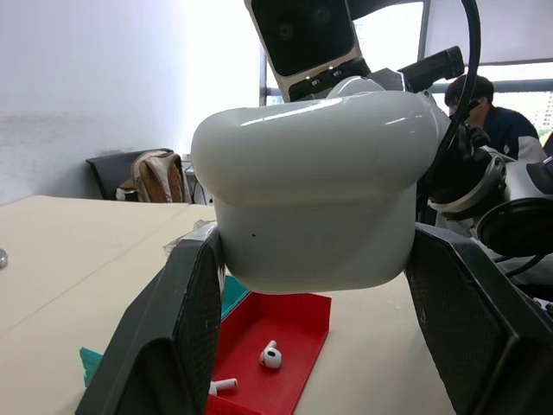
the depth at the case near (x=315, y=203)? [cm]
~8 cm.
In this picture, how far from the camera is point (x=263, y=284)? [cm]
~9 cm.
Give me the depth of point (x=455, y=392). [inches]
~3 in.
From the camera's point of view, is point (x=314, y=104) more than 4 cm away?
Yes.
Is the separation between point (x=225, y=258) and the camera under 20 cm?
Yes.
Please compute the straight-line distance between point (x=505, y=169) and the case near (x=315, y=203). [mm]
~301 mm.
